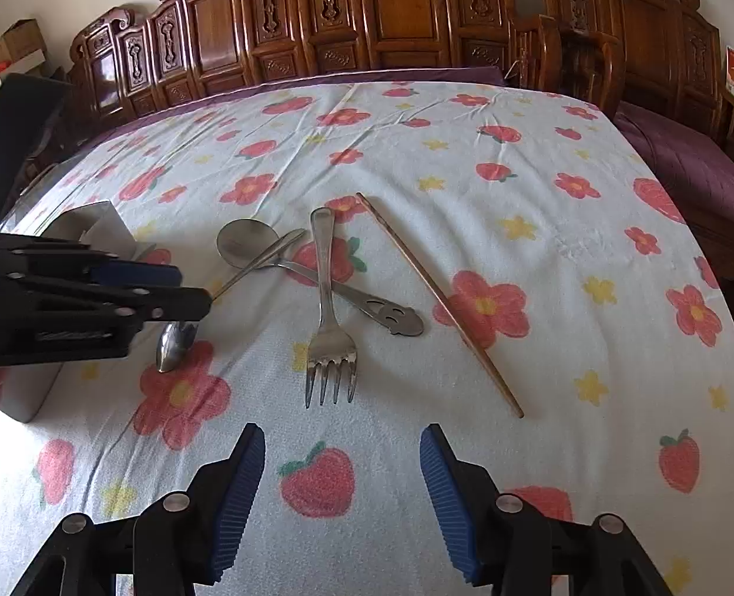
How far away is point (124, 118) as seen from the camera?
1311 millimetres

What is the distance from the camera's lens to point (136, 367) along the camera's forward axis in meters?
0.199

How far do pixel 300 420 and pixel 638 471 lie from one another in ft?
0.572

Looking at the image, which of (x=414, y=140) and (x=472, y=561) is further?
(x=414, y=140)

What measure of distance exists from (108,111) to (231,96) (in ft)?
2.880

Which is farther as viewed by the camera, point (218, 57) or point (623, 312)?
point (218, 57)

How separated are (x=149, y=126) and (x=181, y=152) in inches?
13.21

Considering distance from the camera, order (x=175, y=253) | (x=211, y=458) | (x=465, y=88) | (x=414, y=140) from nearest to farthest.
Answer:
(x=211, y=458) < (x=175, y=253) < (x=414, y=140) < (x=465, y=88)

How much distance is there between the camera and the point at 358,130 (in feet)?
1.270

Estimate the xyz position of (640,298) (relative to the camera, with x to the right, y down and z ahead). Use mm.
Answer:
(184, -6, 193)

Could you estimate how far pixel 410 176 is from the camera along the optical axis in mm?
303

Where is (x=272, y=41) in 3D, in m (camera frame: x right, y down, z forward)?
(-0.312, -0.939, 1.030)

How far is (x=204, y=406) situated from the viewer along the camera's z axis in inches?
6.93

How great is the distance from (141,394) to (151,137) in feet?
1.968

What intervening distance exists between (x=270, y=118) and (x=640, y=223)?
1.560ft

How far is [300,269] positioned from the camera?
0.237 metres

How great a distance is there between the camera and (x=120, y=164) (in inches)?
19.56

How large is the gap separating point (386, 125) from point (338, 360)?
313mm

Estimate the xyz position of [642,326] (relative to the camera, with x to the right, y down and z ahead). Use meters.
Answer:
(0.173, 0.011, 0.179)

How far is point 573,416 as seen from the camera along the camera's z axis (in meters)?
0.150

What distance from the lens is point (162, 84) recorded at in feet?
3.895

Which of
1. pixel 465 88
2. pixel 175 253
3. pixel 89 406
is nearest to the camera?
pixel 89 406

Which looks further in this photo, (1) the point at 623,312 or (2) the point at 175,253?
(2) the point at 175,253
